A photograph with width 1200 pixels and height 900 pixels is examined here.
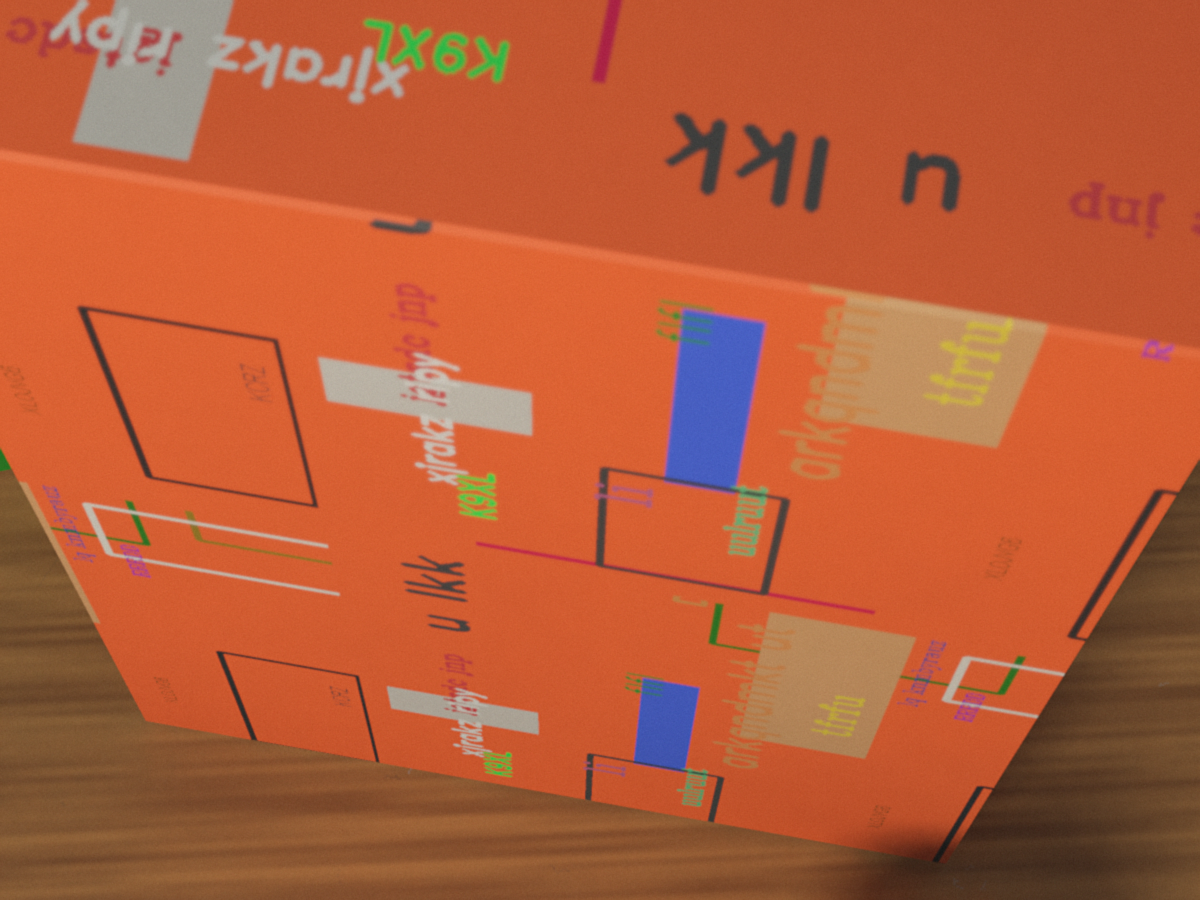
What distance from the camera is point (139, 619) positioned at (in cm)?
40.8

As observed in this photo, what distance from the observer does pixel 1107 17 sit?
0.272m

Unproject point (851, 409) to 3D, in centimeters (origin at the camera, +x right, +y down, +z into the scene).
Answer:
(2.9, -0.5, 28.3)

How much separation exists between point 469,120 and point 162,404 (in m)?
0.075

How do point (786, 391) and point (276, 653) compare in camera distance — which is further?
point (276, 653)

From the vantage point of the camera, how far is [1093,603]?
1.066 feet

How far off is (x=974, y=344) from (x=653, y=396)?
0.044 metres

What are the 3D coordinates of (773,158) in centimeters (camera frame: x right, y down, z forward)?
(1.9, -3.2, 26.4)

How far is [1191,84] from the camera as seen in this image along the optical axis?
0.883 ft

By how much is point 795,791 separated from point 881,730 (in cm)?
4.5

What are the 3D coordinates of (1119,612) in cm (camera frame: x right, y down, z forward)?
(10.3, 3.2, 48.0)

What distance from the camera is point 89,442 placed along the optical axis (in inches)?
13.26

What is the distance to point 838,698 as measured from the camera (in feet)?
1.249

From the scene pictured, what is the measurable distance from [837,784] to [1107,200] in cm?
18.3

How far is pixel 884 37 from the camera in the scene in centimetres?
27.1

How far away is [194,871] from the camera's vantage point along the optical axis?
1.498 feet

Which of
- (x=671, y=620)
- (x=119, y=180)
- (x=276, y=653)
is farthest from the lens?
(x=276, y=653)

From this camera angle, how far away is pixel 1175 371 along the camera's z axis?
26.0cm

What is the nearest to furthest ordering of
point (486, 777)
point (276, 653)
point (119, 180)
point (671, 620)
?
point (119, 180) < point (671, 620) < point (276, 653) < point (486, 777)

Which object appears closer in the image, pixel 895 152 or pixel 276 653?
pixel 895 152

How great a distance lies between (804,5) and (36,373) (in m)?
0.114

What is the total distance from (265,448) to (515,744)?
0.126m

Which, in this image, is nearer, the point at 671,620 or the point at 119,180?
the point at 119,180
